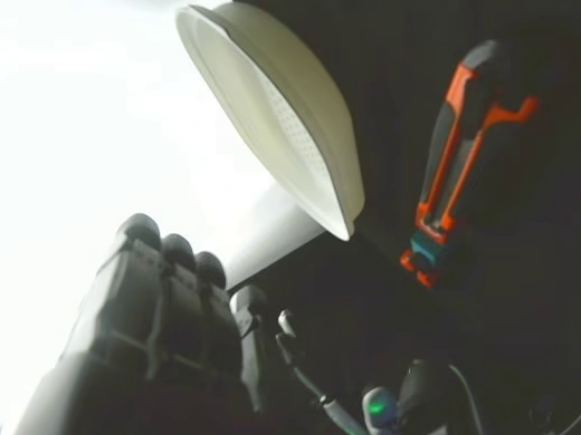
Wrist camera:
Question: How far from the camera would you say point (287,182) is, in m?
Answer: Point (287,182) sits about 0.506 m away.

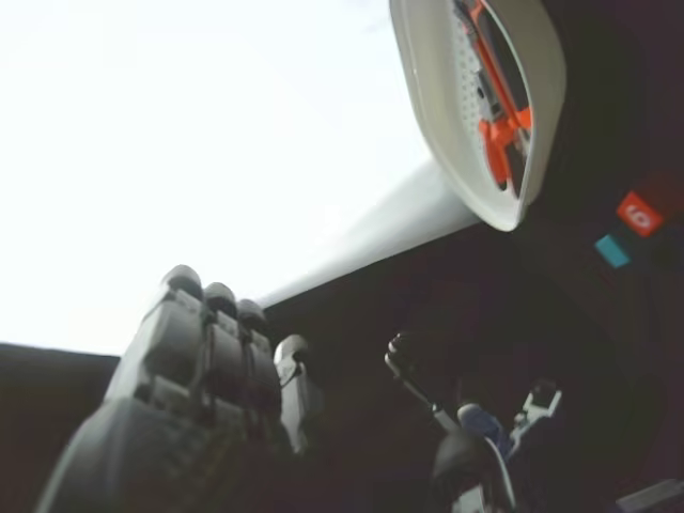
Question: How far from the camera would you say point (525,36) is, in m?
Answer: Point (525,36) sits about 0.190 m away.

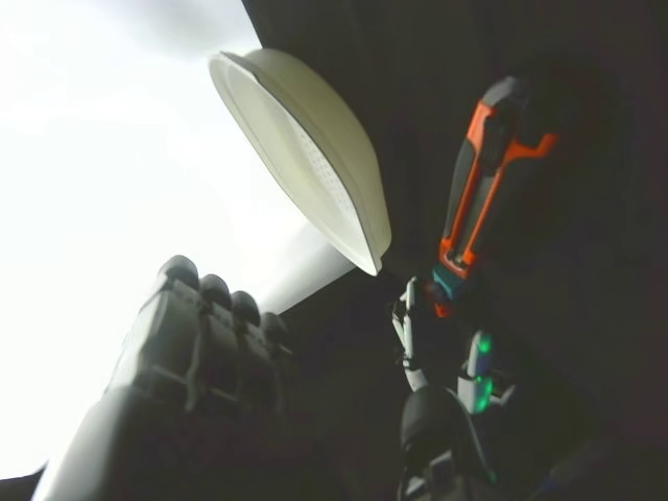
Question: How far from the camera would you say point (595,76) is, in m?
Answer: Point (595,76) sits about 0.109 m away.

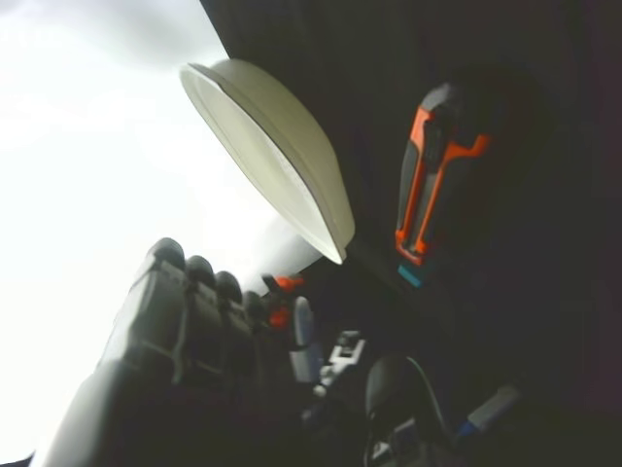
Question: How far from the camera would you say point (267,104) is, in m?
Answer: Point (267,104) sits about 0.225 m away.

